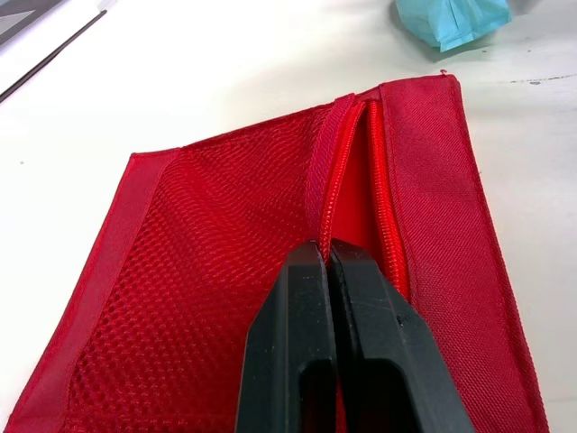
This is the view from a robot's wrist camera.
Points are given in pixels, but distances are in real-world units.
The distance separating the point at (x=304, y=271) and the point at (x=455, y=128) is roughly 10.4 centimeters.
The distance separating the point at (x=494, y=340) and the point at (x=178, y=403) is roughly 9.4 centimeters.
The distance separating the point at (x=182, y=168) and the point at (x=540, y=93) is roughly 18.3 centimeters.
In this image, the depth of the point at (x=494, y=340) is roughly 9.5 centimeters.
The point at (x=540, y=93) lies at roughly 17.1 centimeters from the camera.
